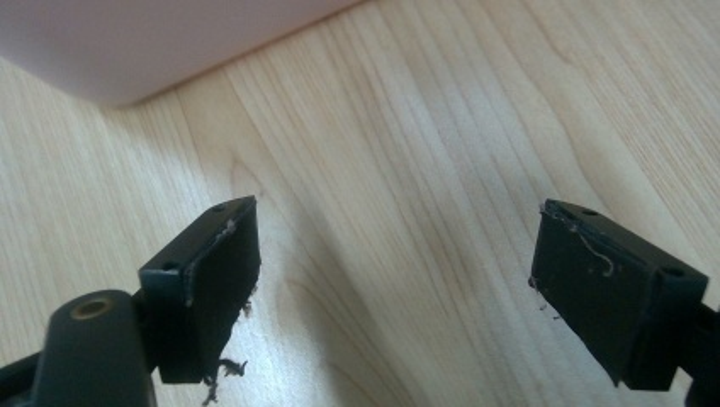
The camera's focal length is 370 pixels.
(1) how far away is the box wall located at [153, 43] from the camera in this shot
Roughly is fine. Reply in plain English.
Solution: 11 cm.
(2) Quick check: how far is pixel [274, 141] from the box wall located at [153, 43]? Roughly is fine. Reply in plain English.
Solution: About 5 cm, straight-line.
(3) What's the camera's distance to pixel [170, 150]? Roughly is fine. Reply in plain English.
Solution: 13 cm or so.
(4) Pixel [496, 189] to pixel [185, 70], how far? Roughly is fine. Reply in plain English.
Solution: I get 12 cm.
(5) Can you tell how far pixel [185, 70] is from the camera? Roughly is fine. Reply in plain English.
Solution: That's 13 cm.
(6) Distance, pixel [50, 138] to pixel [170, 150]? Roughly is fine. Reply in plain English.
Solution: The distance is about 5 cm.
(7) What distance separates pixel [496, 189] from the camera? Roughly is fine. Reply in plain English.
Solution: About 13 cm.
